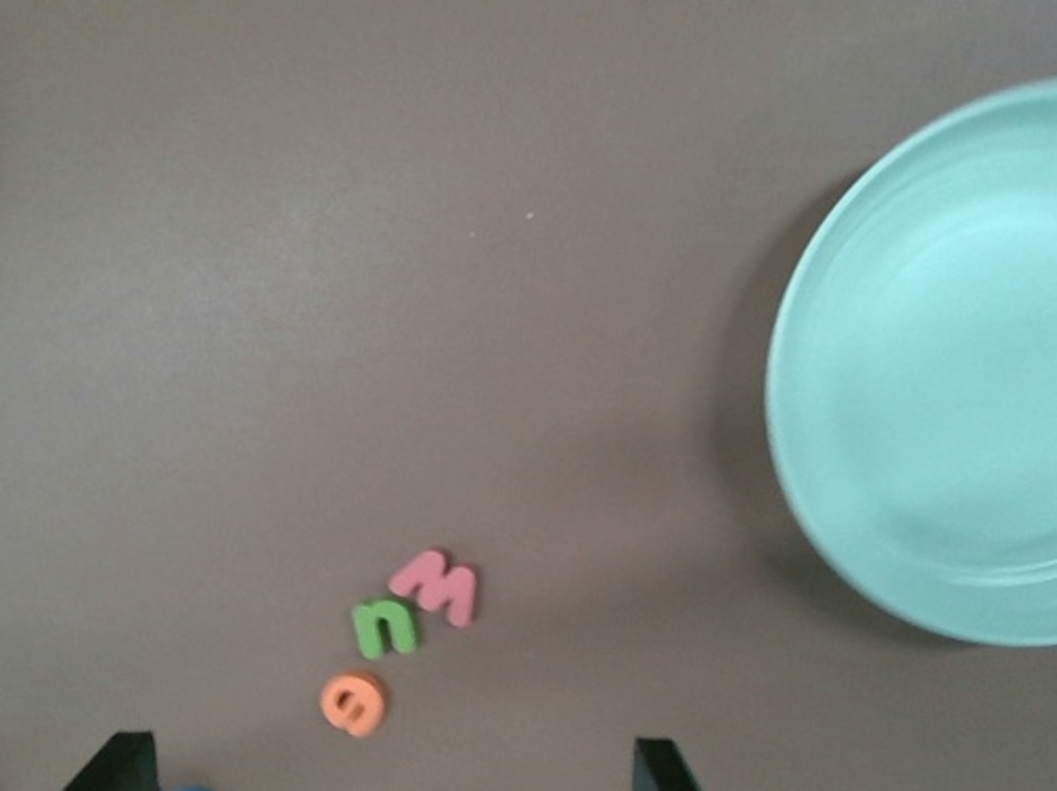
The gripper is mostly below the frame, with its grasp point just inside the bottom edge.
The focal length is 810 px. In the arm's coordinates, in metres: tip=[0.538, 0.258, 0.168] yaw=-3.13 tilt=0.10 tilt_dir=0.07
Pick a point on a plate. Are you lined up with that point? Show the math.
Plate: pixel (945, 363)
Going straight down, the gripper lands at: (468, 553)
Offset right in the picture ~ 0.184 m
Offset up in the picture ~ 0.077 m
Picture right, in the arm's axes = (cos(yaw), sin(yaw)) = (cos(-3.13), sin(-3.13)) = (-1.000, -0.012)
Picture up, in the arm's axes = (-sin(yaw), cos(yaw)) = (0.012, -1.000)
Move = offset right * picture right + offset up * picture up = 0.184 * (-1.000, -0.012) + 0.077 * (0.012, -1.000) = (-0.183, -0.079) m
Target = tip + move = (0.538, 0.258) + (-0.183, -0.079) = (0.355, 0.179) m
Distance to move = sqrt((-0.183)**2 + (-0.079)**2) = 0.199 m
Lined up (within 0.02 m)? 0.199 >= 0.02, so no
